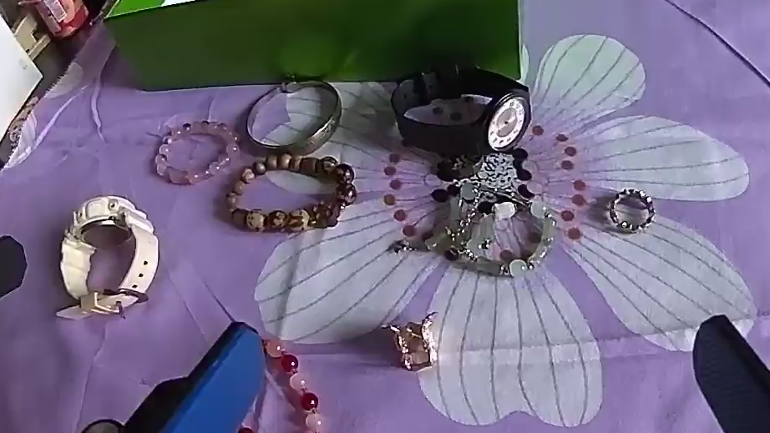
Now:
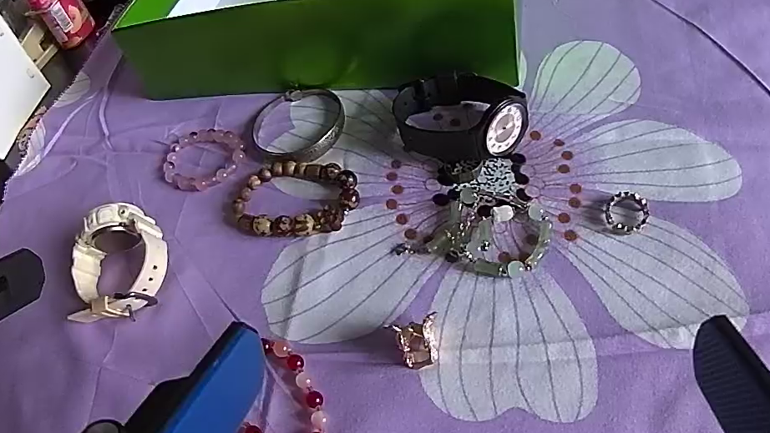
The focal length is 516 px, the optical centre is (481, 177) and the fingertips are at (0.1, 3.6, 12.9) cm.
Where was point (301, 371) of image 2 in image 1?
[296, 372]
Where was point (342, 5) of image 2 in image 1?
out of view
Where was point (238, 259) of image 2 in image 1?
[231, 254]
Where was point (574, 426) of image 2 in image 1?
[579, 430]
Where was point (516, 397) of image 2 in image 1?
[519, 400]
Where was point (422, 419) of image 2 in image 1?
[421, 422]
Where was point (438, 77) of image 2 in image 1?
[440, 69]
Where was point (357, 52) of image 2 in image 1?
[355, 44]
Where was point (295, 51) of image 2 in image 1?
[291, 41]
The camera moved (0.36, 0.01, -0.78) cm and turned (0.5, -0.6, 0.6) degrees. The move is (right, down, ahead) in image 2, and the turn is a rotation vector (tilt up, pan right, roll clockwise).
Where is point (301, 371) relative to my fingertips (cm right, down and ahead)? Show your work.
In image 1: (296, 372)
Lens distortion: too large to triangulate
Depth: about 21.1 cm
Right of the camera: about -8.1 cm
Down from the camera: about 8.8 cm
Offset = (right, down, depth) - fingertips = (-8.1, 8.8, 21.1) - (0.1, 3.6, 12.9) = (-8.2, 5.2, 8.2) cm
If I closed now, would that point be between the fingertips? no
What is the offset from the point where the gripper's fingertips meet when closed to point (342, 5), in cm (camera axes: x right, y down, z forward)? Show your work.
In image 1: out of view, so can't triangulate
Depth: about 25.7 cm
Right of the camera: about -7.4 cm
Down from the camera: about -9.2 cm
Offset = (right, down, depth) - fingertips = (-7.4, -9.2, 25.7) - (0.1, 3.6, 12.9) = (-7.5, -12.8, 12.8) cm
If I closed now, would that point be between the fingertips? no
